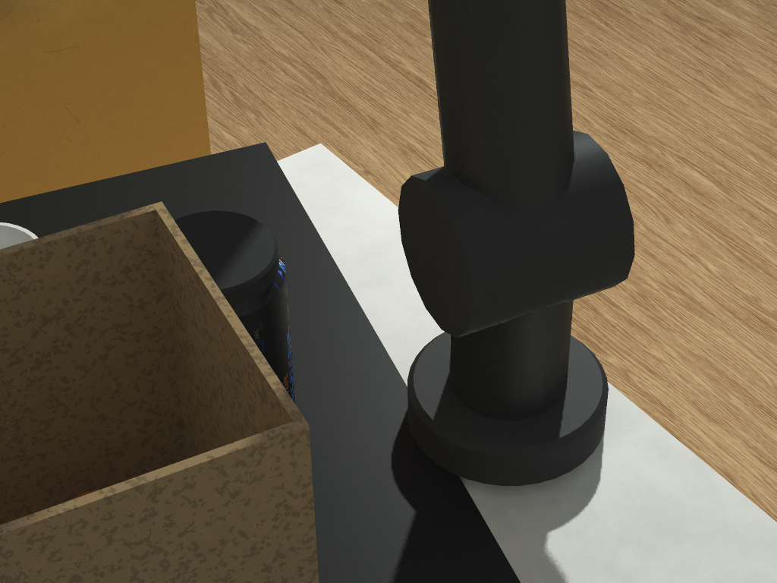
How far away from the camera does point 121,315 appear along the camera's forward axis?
3.108ft

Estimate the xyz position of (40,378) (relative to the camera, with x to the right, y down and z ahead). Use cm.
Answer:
(-20.1, 5.0, 94.7)

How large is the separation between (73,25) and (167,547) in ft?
2.40

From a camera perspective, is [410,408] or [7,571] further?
[410,408]

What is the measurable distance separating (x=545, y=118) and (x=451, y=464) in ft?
0.81

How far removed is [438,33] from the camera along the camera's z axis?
0.92m

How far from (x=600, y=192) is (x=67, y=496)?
376 millimetres

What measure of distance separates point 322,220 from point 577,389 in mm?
291

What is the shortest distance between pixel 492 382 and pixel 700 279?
1533 millimetres

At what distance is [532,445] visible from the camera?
1.03m

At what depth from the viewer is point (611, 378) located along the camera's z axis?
91.92 inches

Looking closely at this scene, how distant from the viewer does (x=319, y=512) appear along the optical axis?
40.70 inches

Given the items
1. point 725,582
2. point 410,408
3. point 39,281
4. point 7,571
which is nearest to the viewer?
point 7,571

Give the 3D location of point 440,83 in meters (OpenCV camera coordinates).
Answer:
(0.030, -0.118, 0.934)

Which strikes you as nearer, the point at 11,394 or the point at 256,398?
the point at 256,398

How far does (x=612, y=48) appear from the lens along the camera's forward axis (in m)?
3.01

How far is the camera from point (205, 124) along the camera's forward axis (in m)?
1.55

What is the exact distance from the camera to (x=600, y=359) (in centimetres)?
236.6

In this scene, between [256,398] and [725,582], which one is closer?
[256,398]

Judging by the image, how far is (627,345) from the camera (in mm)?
2387

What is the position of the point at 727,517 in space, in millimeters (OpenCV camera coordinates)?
(213, 142, 1026)

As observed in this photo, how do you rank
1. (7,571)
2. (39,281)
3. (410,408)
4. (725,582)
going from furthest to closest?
(410,408)
(725,582)
(39,281)
(7,571)

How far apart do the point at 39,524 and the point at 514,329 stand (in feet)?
1.17
